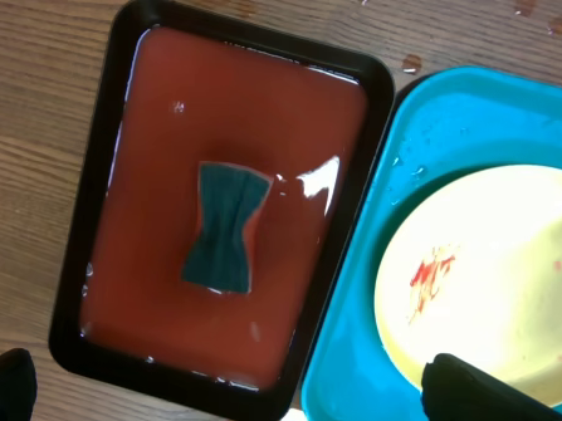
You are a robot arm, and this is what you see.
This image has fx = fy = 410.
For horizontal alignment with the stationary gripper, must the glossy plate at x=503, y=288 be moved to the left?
yes
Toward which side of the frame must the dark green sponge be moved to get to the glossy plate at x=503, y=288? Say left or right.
right
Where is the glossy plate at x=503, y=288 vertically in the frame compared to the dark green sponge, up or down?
down
